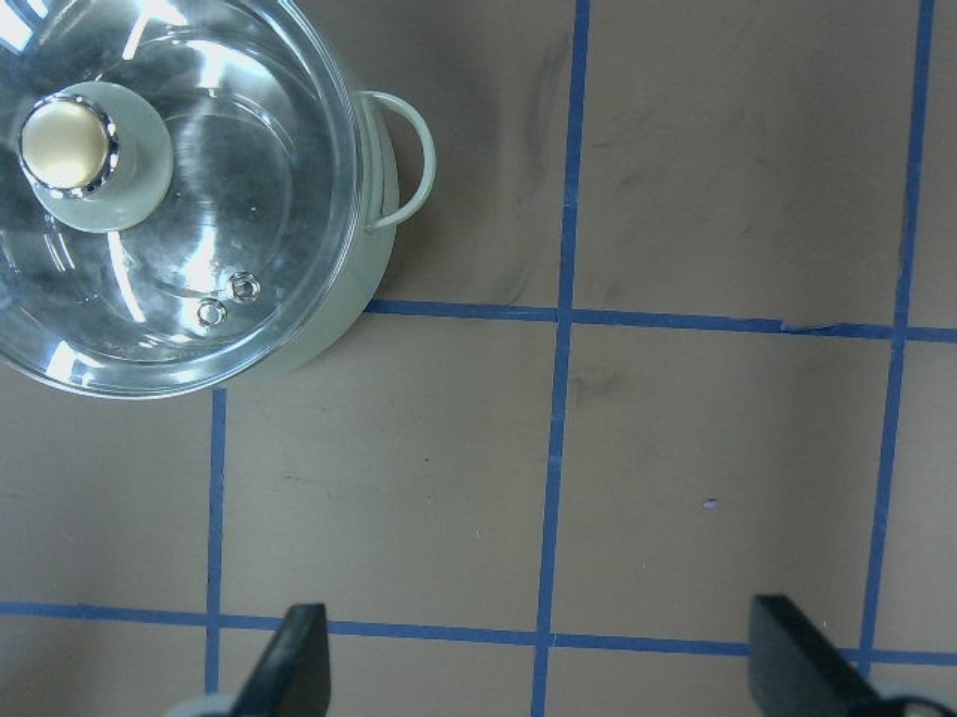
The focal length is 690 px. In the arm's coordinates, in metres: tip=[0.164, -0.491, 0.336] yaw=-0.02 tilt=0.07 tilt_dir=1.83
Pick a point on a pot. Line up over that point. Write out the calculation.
Pot: pixel (201, 212)
Spot straight below the gripper: (510, 427)
Offset right in the image ≈ -0.165 m
Offset up in the image ≈ 0.134 m
Image right, in the arm's axes = (cos(yaw), sin(yaw)) = (cos(-0.02), sin(-0.02)) = (1.000, -0.020)
Image up, in the arm's axes = (-sin(yaw), cos(yaw)) = (0.020, 1.000)
Move = offset right * image right + offset up * image up = -0.165 * (1.000, -0.020) + 0.134 * (0.020, 1.000) = (-0.162, 0.137) m
New position = tip + move = (0.164, -0.491) + (-0.162, 0.137) = (0.002, -0.354) m
Length of the move = sqrt((-0.162)^2 + 0.137^2) = 0.212 m
Lined up already (within 0.02 m)? 0.212 >= 0.02, so no
